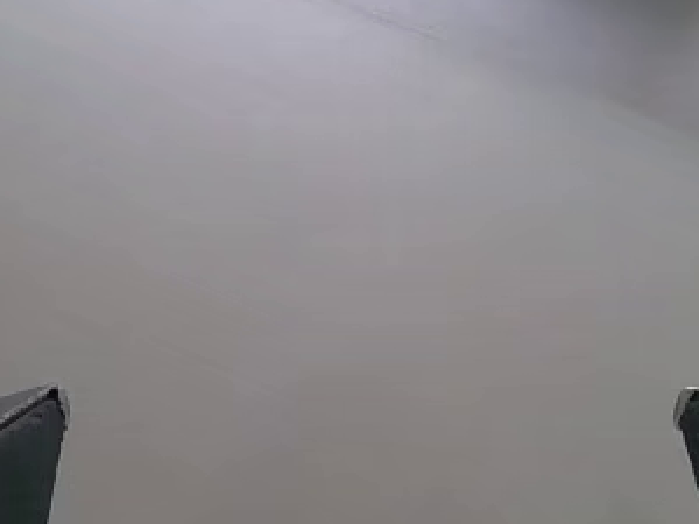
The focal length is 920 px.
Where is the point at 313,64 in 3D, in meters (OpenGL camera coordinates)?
(-0.010, 0.051, -0.248)

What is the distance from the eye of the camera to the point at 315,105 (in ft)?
0.753

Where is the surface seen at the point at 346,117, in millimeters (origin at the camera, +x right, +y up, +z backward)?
(-1, 34, -227)

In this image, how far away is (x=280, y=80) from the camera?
0.775 ft

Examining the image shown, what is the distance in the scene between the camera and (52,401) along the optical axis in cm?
11.1

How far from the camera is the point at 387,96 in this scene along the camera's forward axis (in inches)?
9.47

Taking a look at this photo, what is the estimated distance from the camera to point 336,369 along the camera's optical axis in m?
0.151

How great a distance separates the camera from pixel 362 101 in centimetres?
23.5

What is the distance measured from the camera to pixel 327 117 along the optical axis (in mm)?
225

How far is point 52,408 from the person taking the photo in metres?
0.103

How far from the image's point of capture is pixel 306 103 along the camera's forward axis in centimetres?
23.0
